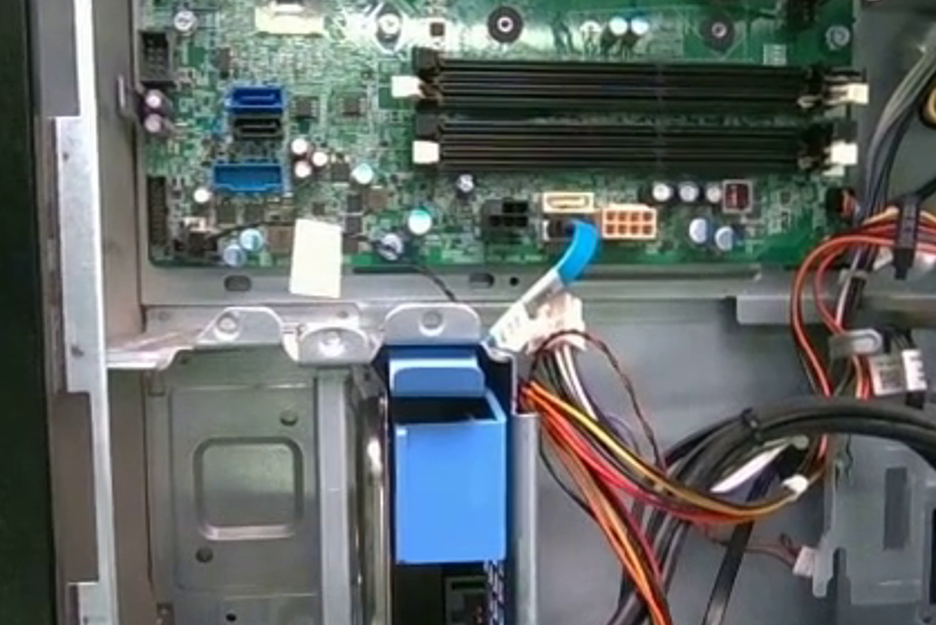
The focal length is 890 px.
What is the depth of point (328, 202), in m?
0.301
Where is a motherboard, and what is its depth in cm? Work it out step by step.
Position in the image: (428, 30)
Edges: (137, 40), (849, 40)
Size in the image = 849 - 137 = 712 px
Actual size ≈ 24.7 cm
Distance = focal length · actual size / size in the image = 890 · 24.7 / 712 = 30.9 cm
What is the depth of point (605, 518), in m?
0.264
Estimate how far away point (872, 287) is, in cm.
30.9
